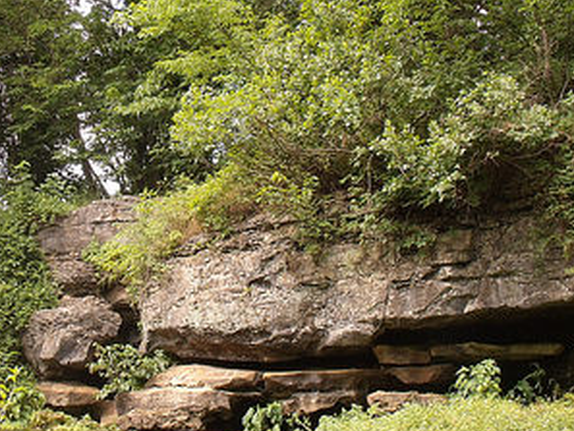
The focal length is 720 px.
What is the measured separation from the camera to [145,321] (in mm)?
13984

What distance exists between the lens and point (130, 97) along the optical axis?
1893 cm

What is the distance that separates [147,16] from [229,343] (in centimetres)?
728

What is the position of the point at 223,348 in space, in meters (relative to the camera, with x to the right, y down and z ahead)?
(-1.18, 2.43, 13.07)

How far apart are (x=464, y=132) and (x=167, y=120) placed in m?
10.0

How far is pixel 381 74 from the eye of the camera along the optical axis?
1179 centimetres

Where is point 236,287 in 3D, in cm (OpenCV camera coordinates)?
(-92, 127, 1280)

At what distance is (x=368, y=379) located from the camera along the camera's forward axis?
12.5m

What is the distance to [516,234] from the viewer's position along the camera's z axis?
38.4 ft

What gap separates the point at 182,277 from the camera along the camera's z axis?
44.6 feet

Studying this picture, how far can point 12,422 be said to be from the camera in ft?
43.6

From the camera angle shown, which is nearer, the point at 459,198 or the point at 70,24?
the point at 459,198

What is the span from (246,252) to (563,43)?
6.46 meters

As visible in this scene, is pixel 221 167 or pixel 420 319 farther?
pixel 221 167

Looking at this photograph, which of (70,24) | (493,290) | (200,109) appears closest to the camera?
(493,290)

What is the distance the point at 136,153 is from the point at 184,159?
300 centimetres

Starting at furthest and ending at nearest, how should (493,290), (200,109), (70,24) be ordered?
(70,24) → (200,109) → (493,290)

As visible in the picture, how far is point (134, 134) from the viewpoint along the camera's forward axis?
19154 mm

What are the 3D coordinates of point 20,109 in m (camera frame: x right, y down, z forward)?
(-7.93, -3.17, 20.78)

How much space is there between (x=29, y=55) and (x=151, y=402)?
45.5 ft

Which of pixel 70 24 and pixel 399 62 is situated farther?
pixel 70 24

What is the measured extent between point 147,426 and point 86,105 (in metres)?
11.0

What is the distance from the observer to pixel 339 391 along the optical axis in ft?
40.3
